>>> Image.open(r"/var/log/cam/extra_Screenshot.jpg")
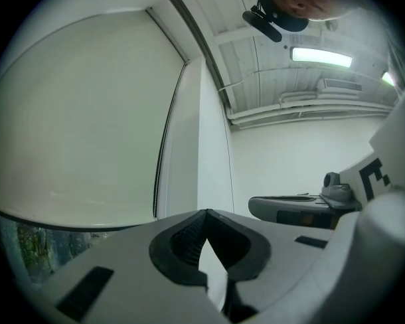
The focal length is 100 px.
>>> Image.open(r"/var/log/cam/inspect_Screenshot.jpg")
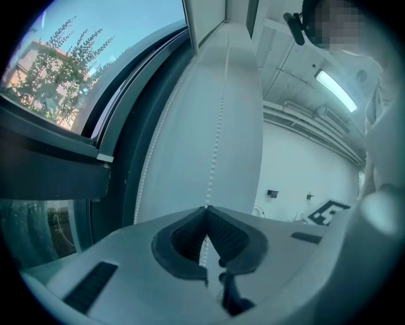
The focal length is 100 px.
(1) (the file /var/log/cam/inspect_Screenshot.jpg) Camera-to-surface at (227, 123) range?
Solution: 18.0 centimeters
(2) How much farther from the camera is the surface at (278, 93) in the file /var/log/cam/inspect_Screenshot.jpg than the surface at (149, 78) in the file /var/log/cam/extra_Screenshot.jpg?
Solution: 79.8 centimeters
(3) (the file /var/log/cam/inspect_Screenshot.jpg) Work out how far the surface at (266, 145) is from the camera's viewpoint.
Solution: 160.2 centimeters
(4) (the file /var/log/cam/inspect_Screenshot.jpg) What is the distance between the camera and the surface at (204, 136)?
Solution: 17.8 centimeters
